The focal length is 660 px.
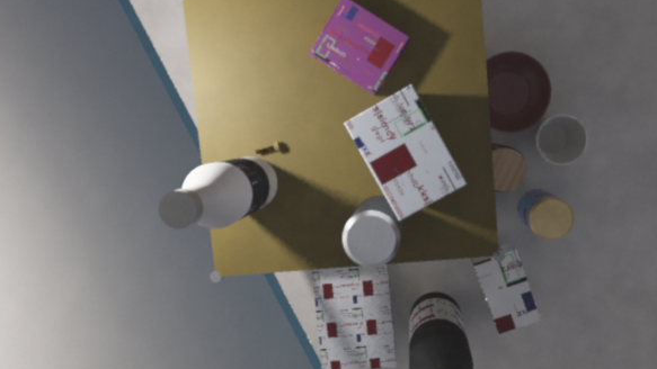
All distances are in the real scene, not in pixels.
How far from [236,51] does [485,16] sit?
1.623 feet

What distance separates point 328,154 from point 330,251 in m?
0.109

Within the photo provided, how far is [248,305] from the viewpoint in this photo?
5.543ft

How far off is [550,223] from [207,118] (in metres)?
0.523

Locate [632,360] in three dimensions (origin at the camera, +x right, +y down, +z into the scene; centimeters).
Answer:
(51.5, 29.9, 107.3)

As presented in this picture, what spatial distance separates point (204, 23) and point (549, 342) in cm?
76.5

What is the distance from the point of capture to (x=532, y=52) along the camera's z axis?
3.442 feet

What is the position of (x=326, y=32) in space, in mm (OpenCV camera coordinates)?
(-2, -158, 689)

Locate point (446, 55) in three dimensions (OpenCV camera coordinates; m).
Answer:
(0.127, -0.138, 0.702)

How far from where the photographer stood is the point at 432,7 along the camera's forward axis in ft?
2.295

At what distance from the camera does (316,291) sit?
1110mm

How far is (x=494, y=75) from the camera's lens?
105.5cm

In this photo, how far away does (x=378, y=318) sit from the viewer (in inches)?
43.33

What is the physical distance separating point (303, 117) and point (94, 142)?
757 millimetres

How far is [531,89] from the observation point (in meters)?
1.048

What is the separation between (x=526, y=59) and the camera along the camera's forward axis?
1.024 meters

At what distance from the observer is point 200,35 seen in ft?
2.411

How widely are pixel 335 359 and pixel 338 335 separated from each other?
0.043 meters
